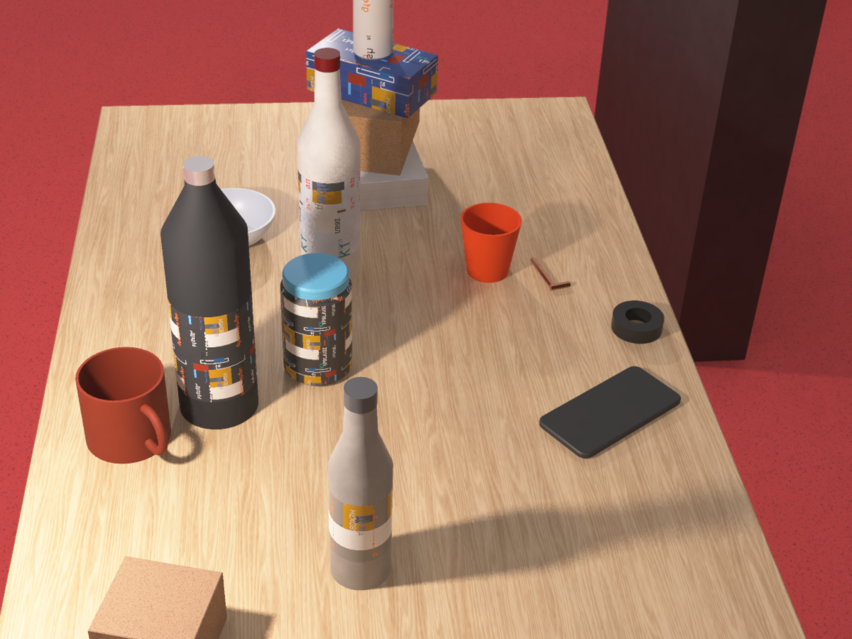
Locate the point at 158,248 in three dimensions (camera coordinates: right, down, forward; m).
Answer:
(-0.349, -0.093, 1.722)

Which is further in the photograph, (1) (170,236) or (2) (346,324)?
(2) (346,324)

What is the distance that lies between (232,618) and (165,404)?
0.875 ft

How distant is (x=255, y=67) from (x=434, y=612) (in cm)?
279.1

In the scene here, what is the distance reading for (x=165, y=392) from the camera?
1.399 m

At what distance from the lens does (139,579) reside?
3.912ft

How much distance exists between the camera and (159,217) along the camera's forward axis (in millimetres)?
1780

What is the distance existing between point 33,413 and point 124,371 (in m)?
1.252

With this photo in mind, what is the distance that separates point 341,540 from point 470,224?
0.571 meters

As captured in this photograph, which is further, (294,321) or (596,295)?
(596,295)

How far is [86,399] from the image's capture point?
4.459 ft

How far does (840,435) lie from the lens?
2622 mm

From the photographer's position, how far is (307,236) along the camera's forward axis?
5.370 feet

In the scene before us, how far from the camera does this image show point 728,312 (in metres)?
2.715

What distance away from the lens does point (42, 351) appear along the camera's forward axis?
2.756 m

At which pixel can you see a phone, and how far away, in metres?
[609, 412], 1.479 metres

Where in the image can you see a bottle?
[360, 493]

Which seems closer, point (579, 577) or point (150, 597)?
point (150, 597)

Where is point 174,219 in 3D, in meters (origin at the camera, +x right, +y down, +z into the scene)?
(-0.250, -0.100, 1.313)
